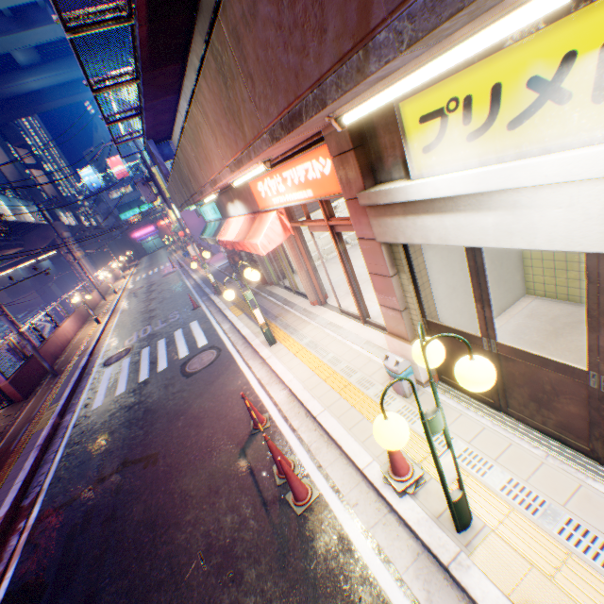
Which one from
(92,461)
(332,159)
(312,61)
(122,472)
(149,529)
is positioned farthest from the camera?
(92,461)

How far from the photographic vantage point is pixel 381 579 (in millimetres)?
3246

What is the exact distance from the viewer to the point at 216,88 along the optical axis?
3.82 metres

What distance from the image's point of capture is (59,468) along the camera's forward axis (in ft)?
24.4

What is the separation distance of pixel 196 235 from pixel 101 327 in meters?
11.3

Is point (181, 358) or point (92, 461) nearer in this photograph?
point (92, 461)

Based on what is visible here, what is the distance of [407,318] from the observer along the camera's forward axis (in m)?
4.63

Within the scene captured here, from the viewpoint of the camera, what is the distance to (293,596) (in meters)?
3.41

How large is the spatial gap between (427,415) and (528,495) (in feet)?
6.11

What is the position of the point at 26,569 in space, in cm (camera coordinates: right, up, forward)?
(-470, -457, 516)

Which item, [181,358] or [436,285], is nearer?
[436,285]

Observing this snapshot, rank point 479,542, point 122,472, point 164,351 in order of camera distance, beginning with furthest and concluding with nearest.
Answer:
point 164,351 → point 122,472 → point 479,542

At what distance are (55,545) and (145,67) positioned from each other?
1018 cm

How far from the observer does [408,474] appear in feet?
12.2

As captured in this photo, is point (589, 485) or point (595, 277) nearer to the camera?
point (595, 277)

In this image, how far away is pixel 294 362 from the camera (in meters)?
7.14

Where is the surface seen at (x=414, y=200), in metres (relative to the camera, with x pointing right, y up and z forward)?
(1.16, 1.04, 3.10)

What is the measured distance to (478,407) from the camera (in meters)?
4.30

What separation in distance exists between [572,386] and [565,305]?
128 inches

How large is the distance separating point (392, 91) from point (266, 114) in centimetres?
137

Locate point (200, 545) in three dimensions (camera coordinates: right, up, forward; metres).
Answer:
(-1.46, -3.51, 4.35)

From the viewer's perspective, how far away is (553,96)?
1885mm

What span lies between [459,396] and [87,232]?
197ft
